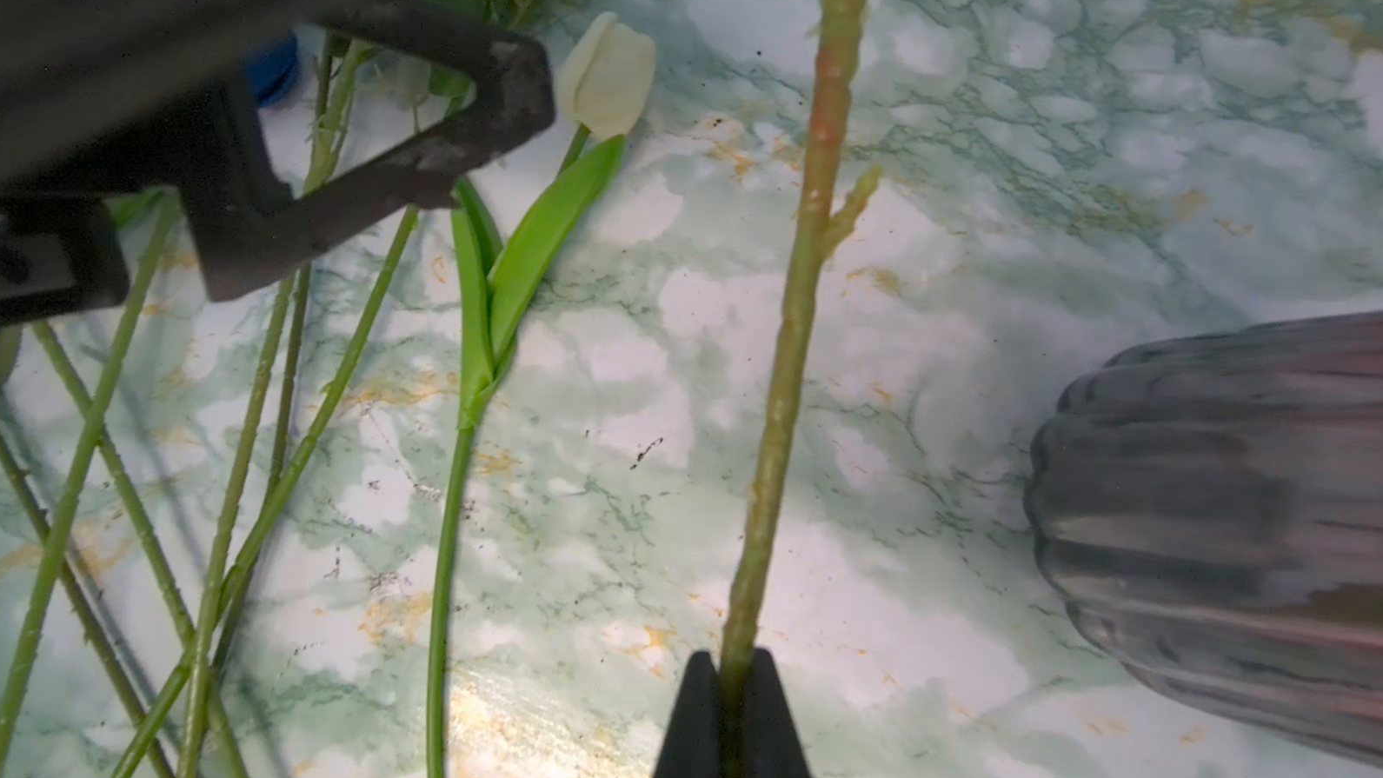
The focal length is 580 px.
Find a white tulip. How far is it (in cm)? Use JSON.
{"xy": [604, 78], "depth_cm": 23.4}
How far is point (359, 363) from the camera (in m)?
0.241
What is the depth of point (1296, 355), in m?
0.133
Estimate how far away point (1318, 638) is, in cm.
10.8
